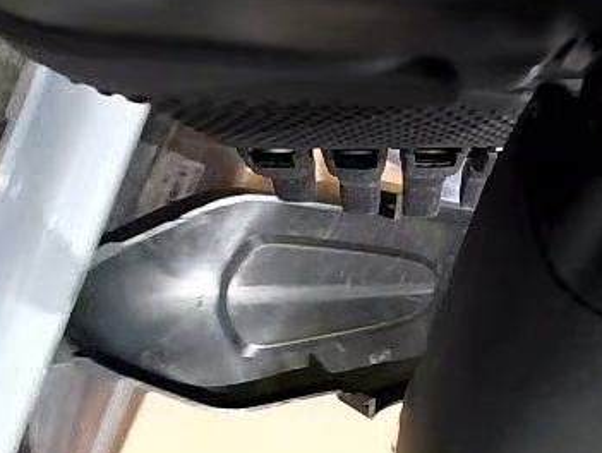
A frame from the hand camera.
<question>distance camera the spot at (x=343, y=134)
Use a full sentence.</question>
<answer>Looking through the camera, the spot at (x=343, y=134) is about 8.9 cm away.</answer>
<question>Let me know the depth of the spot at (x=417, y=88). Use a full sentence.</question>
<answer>The spot at (x=417, y=88) sits 6.1 cm from the camera.</answer>
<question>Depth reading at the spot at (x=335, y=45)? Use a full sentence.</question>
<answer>In camera coordinates, the spot at (x=335, y=45) has a depth of 5.4 cm.</answer>
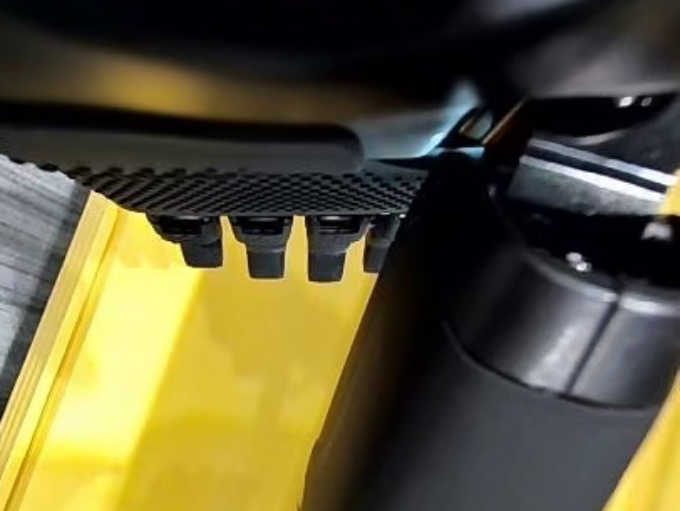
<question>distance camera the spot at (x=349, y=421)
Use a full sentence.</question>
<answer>Looking through the camera, the spot at (x=349, y=421) is about 6.3 cm away.</answer>
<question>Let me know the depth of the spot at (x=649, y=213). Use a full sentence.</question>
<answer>The spot at (x=649, y=213) sits 5.6 cm from the camera.</answer>
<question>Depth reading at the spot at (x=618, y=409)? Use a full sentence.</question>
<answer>In camera coordinates, the spot at (x=618, y=409) has a depth of 5.0 cm.</answer>
